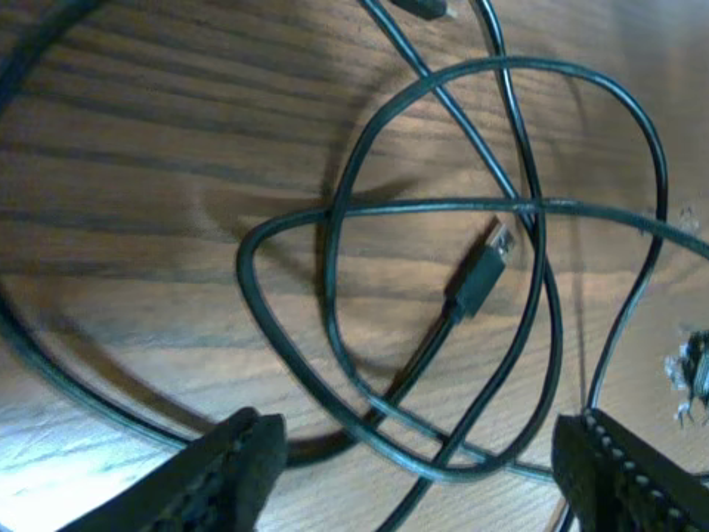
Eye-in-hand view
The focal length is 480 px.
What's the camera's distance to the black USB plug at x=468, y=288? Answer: 19.0cm
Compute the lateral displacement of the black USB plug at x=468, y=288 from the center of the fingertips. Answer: 1.9cm right
